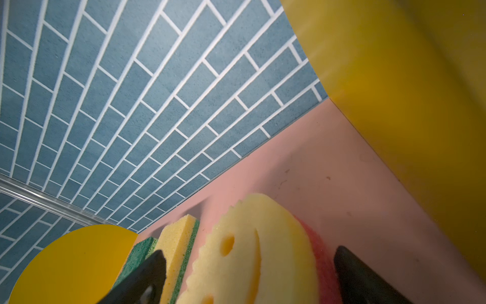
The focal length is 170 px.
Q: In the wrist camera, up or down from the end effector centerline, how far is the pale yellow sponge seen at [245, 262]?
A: Down 0.008 meters.
